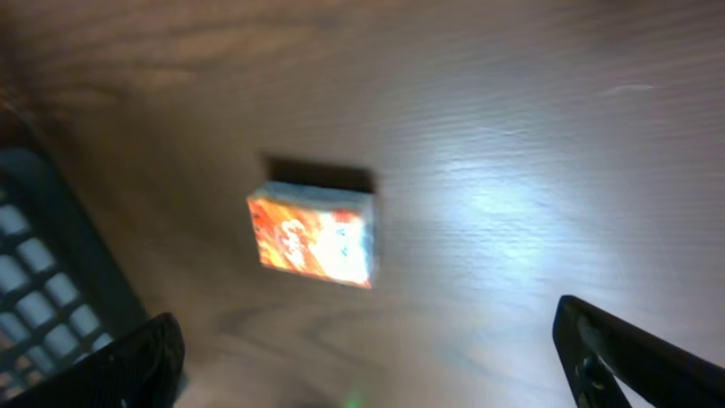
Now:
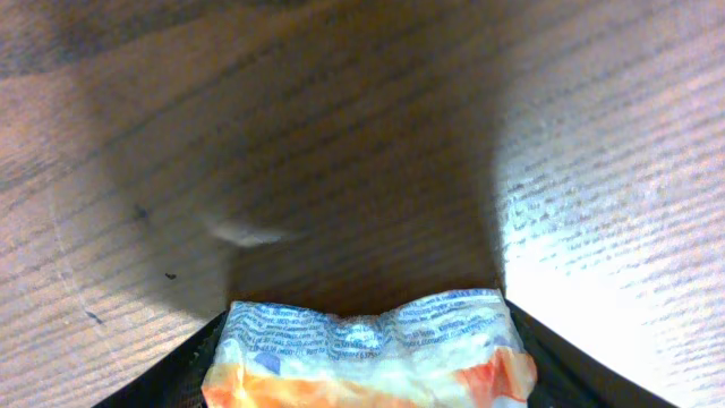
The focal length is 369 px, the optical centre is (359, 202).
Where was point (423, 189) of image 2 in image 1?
out of view
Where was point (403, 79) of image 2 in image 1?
out of view
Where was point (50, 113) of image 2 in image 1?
out of view
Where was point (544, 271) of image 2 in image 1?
out of view
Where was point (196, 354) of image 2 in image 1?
on the gripper
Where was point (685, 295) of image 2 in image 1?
out of view
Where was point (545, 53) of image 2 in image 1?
out of view
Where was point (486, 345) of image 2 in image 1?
moved
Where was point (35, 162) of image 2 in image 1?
out of view
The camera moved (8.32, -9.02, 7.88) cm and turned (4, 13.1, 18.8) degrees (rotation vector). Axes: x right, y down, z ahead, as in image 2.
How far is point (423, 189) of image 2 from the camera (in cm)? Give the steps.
In image 1: out of view, so can't triangulate
Estimated depth ≈ 7.9 cm
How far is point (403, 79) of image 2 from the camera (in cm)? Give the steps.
In image 1: out of view, so can't triangulate
Estimated depth ≈ 6.8 cm
